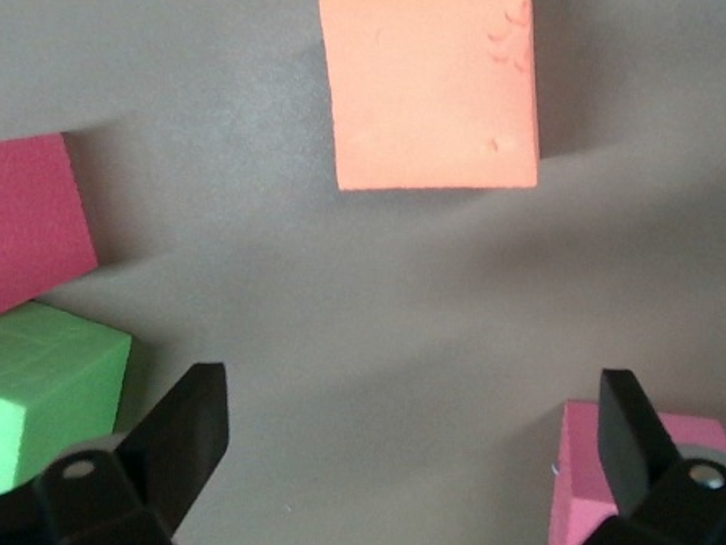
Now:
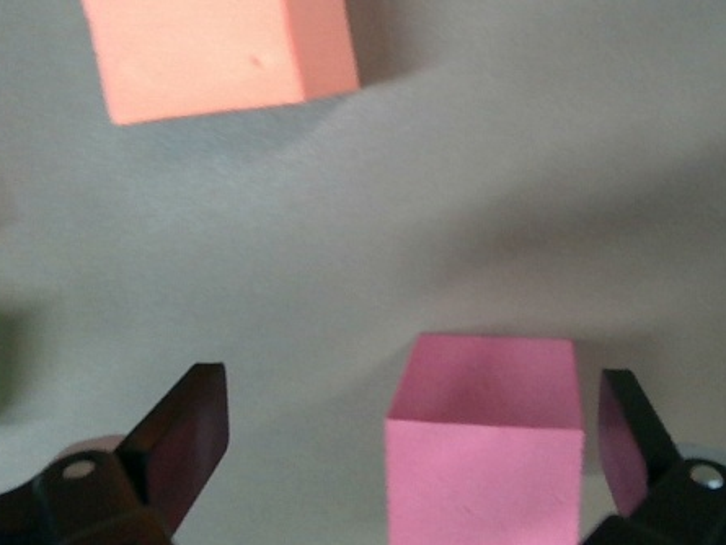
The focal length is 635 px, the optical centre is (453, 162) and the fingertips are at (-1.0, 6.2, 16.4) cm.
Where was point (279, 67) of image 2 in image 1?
[517, 152]
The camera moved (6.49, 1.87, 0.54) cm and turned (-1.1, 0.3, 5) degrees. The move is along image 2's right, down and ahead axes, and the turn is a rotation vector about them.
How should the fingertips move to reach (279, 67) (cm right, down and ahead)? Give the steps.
Same point in image 1: (517, 152)
Lens distortion: small
With the camera's turn undone = (517, 152) rotated by (1.1, -0.3, -5) degrees = (512, 134)
Shift in x = 512 - 279 = 233 px
Pixels from centre = 512 - 453 = 59 px
Depth = (focal length * move right - pixels from centre * move ahead) / shift = (635 * 6.49 - 59 * 0.54) / 233 = (4121.15 - 31.86) / 233 = 4089.29 / 233 = 17.6 cm
Right of the camera = (x - centre x) * depth / focal length = (279 - 453) * 17.6 / 635 = -4.8 cm
Down from the camera = (y - centre y) * depth / focal length = (67 - 162) * 17.6 / 635 = -2.6 cm
Offset = (right, down, depth) - fingertips = (-4.8, -2.6, 17.6) - (-1.0, 6.2, 16.4) = (-3.8, -8.8, 1.2) cm
Between the fingers? no
